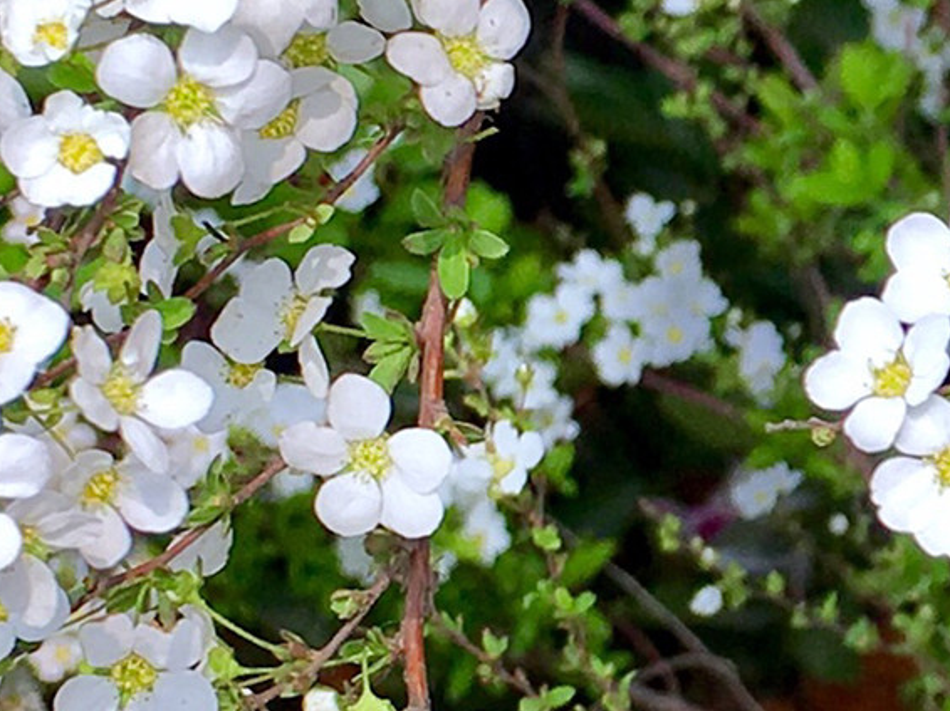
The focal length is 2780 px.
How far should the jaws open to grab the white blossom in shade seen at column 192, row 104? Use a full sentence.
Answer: The real-world width of the white blossom in shade seen at column 192, row 104 is close to 0.9 centimeters.
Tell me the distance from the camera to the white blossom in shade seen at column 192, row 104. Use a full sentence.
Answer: Looking through the camera, the white blossom in shade seen at column 192, row 104 is about 15.6 centimeters away.
